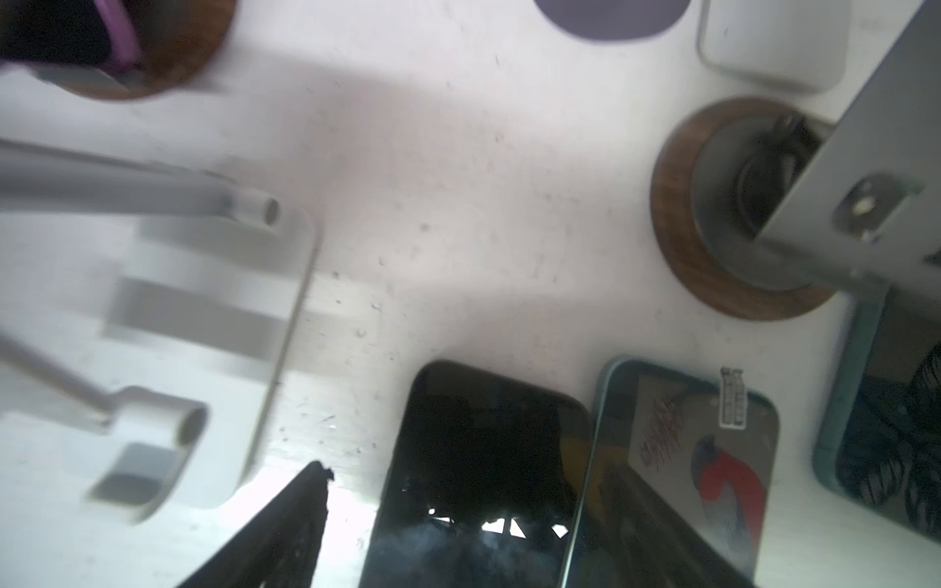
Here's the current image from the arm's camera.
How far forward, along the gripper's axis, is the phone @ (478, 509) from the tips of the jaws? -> 15 millimeters.
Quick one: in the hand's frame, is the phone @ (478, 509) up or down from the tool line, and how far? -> Down: 37 millimeters.
